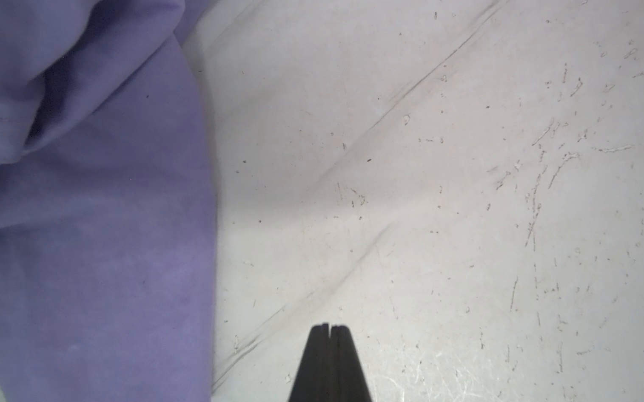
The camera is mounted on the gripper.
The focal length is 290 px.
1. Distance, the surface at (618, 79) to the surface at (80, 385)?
13.2 in
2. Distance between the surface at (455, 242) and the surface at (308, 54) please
5.6 in
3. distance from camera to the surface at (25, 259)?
5.9 in
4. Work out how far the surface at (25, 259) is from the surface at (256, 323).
4.7 in
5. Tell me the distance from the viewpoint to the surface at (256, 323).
7.2 in
